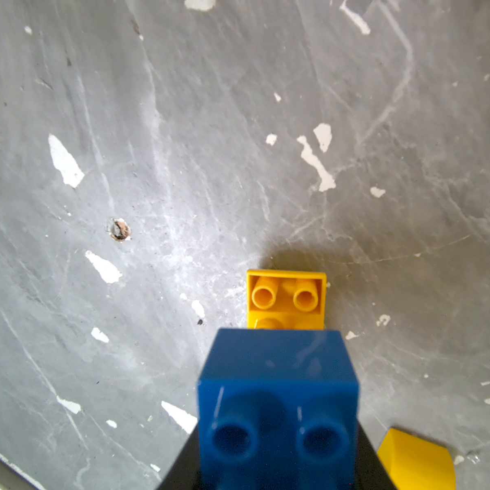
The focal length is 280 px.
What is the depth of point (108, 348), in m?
0.149
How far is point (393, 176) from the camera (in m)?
0.113
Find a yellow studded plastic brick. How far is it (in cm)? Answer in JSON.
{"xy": [286, 295], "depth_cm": 11.8}
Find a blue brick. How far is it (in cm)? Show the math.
Location: (278, 385)
Edge pixels: (199, 409), (357, 409)
Apparent size = 357 - 199 = 158 px
Physical size: about 3.5 cm
Distance = focal length * physical size / apparent size = 280 * 3.5 / 158 = 6.2 cm
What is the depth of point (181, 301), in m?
0.137
